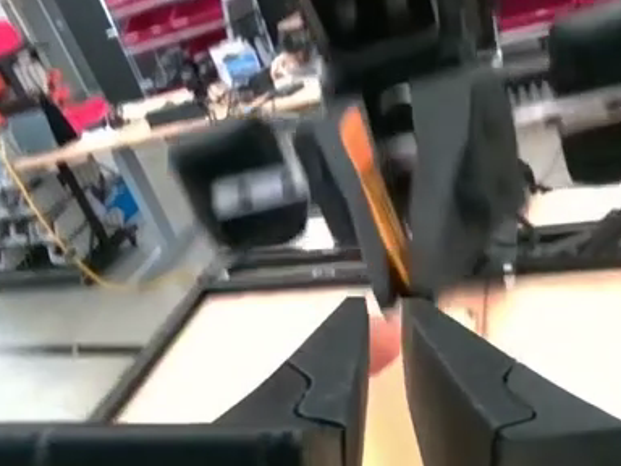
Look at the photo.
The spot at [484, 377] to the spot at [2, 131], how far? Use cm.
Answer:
approximately 297.5 centimetres
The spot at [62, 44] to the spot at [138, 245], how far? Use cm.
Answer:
approximately 285.4 centimetres
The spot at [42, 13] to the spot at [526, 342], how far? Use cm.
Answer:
approximately 559.4 centimetres
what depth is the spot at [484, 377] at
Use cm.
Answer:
approximately 6.9 centimetres
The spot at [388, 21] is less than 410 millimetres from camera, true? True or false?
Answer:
true
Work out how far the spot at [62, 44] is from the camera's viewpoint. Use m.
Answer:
approximately 5.092 metres
